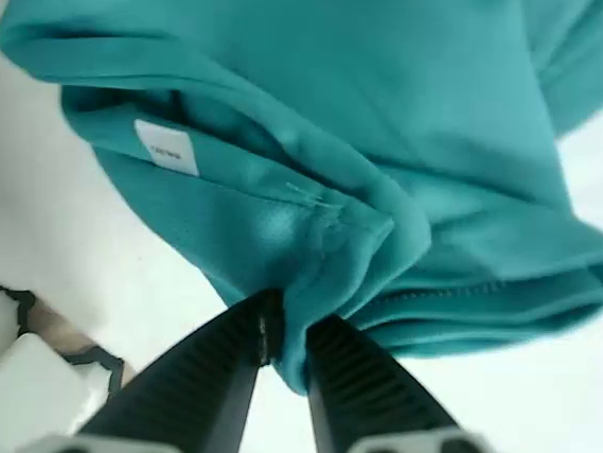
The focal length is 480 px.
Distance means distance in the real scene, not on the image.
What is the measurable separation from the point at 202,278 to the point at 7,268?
0.09 meters

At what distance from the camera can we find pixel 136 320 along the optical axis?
0.22 meters

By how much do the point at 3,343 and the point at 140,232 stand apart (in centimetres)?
8.1

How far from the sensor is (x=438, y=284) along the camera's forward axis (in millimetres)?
171

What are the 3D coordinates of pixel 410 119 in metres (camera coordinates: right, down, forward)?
(0.036, -0.035, 0.157)

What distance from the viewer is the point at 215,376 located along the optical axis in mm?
97

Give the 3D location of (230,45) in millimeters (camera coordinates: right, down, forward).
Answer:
(-23, -58, 156)

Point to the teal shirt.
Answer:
[309,143]

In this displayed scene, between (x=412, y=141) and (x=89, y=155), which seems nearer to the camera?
(x=412, y=141)

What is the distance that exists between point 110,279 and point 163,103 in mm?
93

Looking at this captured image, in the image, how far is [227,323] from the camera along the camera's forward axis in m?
0.12

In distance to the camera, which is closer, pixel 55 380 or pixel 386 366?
pixel 386 366

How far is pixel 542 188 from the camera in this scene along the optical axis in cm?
16.1

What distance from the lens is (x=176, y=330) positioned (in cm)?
22.3

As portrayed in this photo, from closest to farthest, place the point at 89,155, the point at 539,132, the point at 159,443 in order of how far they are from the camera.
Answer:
the point at 159,443, the point at 539,132, the point at 89,155

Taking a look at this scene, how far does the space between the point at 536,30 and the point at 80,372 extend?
22.7cm

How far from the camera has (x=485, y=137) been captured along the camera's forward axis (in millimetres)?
156

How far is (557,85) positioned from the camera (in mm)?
151
